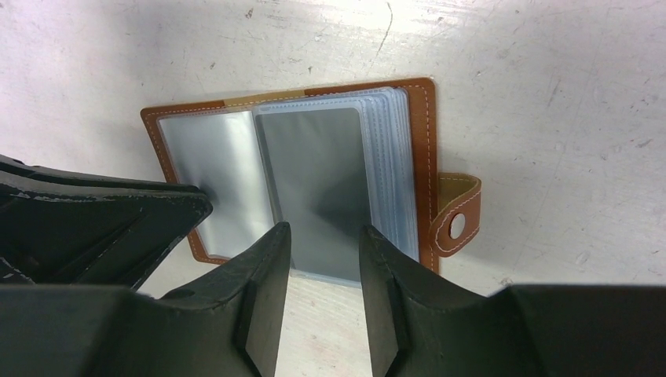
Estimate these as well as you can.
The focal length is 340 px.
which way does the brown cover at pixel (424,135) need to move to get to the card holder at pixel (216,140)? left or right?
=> Left.
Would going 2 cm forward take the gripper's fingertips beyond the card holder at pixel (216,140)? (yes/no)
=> No.
